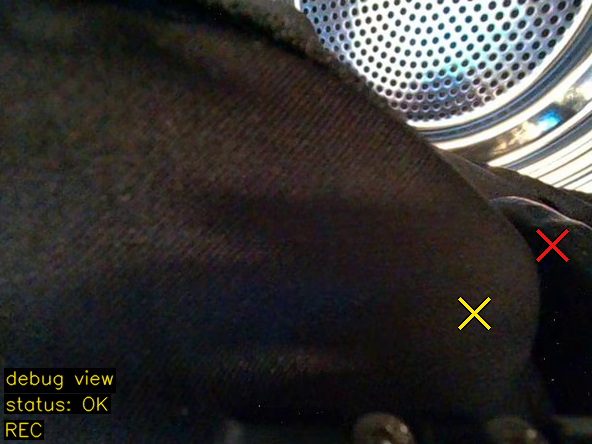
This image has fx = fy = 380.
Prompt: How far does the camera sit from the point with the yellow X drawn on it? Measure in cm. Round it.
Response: 7 centimetres

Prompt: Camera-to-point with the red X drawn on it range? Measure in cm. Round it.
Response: 7 centimetres

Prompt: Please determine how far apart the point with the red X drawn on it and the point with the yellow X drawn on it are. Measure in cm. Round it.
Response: 2 centimetres

